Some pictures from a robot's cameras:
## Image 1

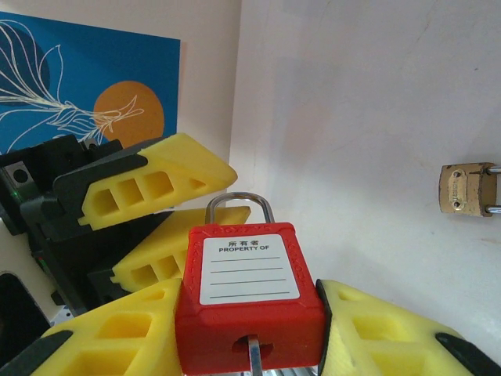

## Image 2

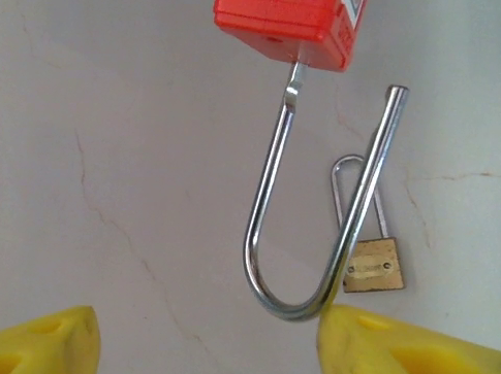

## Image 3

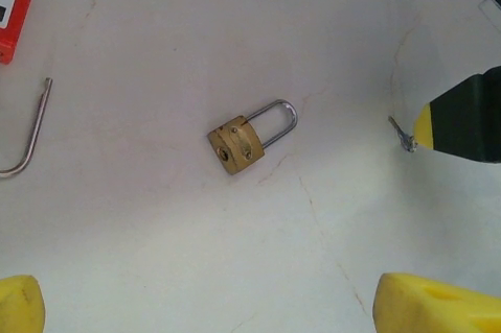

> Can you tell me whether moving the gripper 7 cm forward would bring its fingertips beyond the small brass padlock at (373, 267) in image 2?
No.
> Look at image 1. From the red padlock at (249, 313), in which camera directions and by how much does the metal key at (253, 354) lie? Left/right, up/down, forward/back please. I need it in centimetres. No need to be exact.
right: 0, then down: 1, then back: 0
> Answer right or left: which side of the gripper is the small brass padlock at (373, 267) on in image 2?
right
